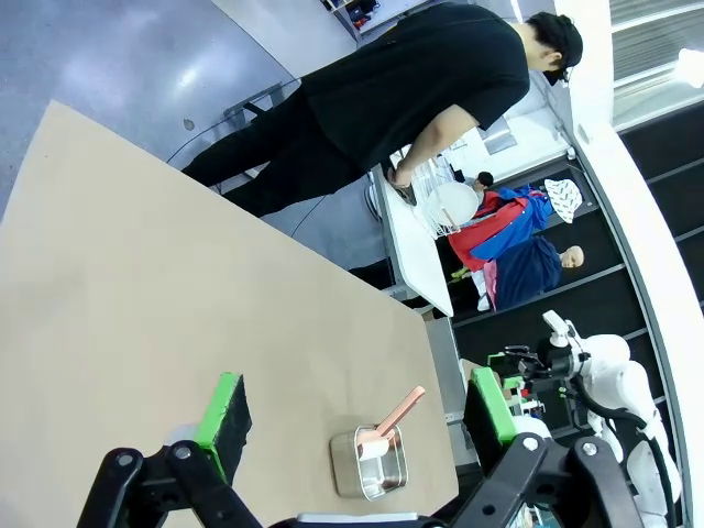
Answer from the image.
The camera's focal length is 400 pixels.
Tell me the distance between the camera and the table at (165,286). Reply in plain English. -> I'd estimate 0.44 meters.
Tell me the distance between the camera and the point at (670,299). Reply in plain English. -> I'd estimate 3.20 meters.
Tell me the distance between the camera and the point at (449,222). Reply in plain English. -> I'd estimate 1.86 meters.
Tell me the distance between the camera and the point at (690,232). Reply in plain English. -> I'd estimate 3.16 meters.
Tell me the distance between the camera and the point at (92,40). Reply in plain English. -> I'd estimate 1.41 meters.
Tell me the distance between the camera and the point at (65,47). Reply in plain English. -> I'd estimate 1.25 meters.
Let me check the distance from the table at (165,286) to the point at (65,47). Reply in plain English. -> They're about 1.67 meters apart.
